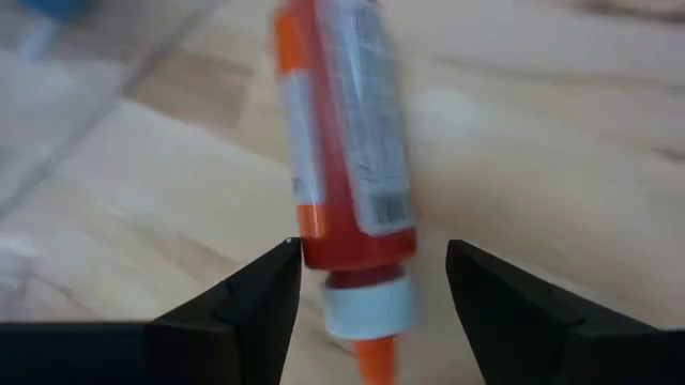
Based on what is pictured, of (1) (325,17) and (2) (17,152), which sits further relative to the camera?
(2) (17,152)

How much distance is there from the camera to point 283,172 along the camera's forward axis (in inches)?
5.38

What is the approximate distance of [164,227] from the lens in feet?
0.50

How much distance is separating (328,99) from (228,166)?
0.204 feet

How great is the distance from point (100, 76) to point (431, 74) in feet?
0.50

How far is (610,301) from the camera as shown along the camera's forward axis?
106 millimetres

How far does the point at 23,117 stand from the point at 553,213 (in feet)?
0.80

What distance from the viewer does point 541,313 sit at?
6.3 centimetres

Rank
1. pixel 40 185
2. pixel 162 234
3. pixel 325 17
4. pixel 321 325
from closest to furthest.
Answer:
pixel 325 17
pixel 321 325
pixel 162 234
pixel 40 185

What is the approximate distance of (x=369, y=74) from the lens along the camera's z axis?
0.340 ft

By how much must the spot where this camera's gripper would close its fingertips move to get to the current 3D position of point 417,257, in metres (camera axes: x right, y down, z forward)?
(0.015, 0.004, 0.013)

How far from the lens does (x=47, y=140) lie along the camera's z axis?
17.3 centimetres

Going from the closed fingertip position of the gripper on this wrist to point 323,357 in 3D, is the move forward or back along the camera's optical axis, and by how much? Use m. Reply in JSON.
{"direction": "forward", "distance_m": 0.024}

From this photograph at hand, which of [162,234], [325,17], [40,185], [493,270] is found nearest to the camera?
[493,270]

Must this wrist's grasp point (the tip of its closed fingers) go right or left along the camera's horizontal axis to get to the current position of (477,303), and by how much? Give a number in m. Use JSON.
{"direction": "right", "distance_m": 0.022}

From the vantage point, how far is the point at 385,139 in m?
0.10

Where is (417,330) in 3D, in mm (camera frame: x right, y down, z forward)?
(26, 48, 123)

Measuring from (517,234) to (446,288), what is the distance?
1.15 inches

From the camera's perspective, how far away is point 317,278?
0.438ft

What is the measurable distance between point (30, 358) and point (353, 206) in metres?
0.07

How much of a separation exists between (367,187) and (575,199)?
0.216 feet

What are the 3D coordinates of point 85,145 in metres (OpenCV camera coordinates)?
(-0.124, -0.023, 0.167)

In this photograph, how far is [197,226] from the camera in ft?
0.49

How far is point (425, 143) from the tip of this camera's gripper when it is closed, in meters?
0.04

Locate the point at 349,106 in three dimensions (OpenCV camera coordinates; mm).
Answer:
(2, -25, 102)

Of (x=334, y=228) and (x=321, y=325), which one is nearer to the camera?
(x=334, y=228)

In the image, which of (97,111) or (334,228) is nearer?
(334,228)
